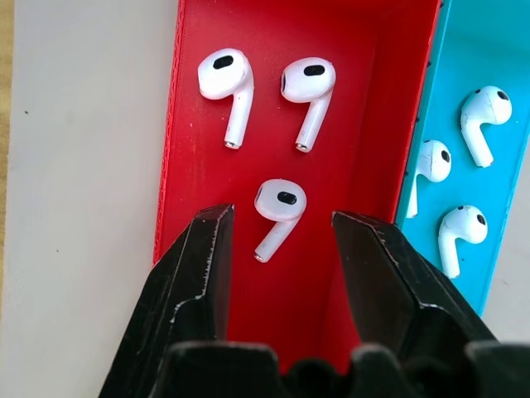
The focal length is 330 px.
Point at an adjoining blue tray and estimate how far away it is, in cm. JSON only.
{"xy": [481, 50], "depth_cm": 12.7}
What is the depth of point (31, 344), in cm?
11.9
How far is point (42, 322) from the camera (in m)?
0.118
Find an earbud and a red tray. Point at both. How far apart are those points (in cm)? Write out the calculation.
Earbud: pixel (225, 72), depth ~ 10.1 cm
Red tray: pixel (287, 300), depth ~ 13.0 cm
Gap in the image plane ~ 8.2 cm
Depth gap = 13.0 - 10.1 = 2.9 cm
Distance = sqrt(gap in the image plane**2 + depth gap**2) = sqrt(8.2**2 + 2.9**2) = 8.7 cm
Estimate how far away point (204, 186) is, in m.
0.118
